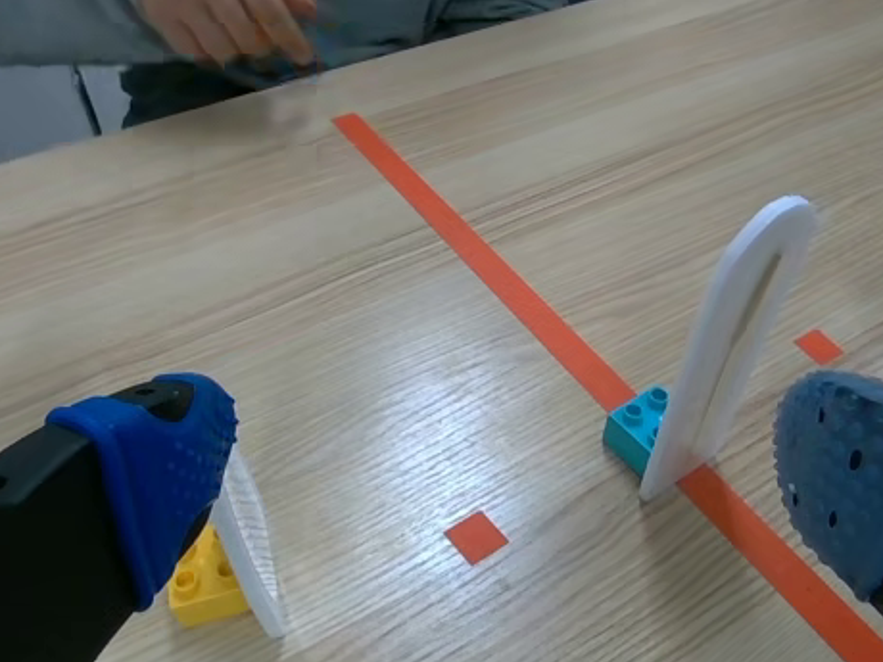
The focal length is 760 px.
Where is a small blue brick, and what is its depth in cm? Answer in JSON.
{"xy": [636, 428], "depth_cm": 33.5}
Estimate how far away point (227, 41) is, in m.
0.476
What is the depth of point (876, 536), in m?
0.093
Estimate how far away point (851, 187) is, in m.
0.490
